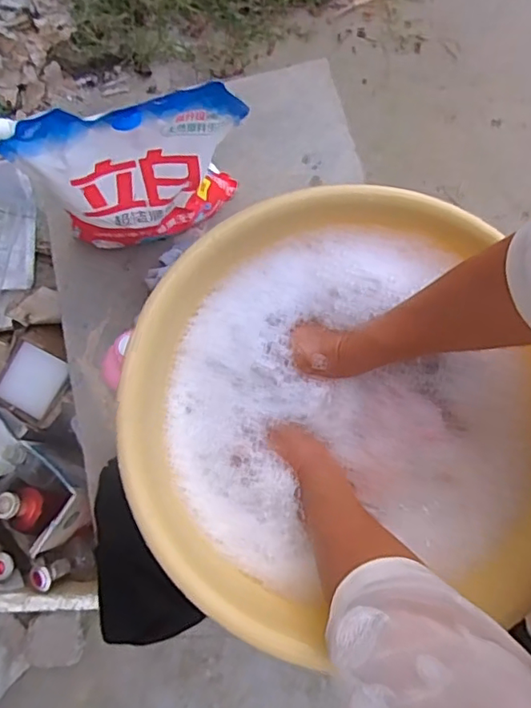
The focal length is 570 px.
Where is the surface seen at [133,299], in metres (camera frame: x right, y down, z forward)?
(-0.255, -0.105, 1.093)

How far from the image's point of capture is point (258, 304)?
525 mm

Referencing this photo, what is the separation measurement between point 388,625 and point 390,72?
1.670m

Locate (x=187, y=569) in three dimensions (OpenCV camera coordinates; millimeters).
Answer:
(-59, 164, 444)

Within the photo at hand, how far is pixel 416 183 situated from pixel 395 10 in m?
0.626

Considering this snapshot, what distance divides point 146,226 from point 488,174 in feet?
3.379

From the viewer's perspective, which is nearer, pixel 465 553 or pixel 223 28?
pixel 465 553

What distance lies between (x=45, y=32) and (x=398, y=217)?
1.614 m

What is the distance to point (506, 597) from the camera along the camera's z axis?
46.7 centimetres

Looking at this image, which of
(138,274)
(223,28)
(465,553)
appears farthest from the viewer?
(223,28)

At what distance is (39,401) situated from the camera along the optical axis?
3.861 ft

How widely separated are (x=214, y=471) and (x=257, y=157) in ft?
2.549

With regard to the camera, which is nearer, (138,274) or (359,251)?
(359,251)

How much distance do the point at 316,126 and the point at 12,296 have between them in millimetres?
920

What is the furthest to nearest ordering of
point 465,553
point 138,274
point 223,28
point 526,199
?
point 223,28
point 526,199
point 138,274
point 465,553

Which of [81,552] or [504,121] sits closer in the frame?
[81,552]

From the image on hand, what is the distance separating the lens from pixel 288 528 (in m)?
0.492

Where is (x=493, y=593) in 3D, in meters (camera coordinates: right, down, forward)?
(0.186, 0.194, 0.469)

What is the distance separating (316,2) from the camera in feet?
5.515

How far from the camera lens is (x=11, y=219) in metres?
1.551

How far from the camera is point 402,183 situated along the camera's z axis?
61.20 inches

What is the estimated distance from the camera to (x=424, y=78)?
1.617 m

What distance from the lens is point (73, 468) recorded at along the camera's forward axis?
124.0cm
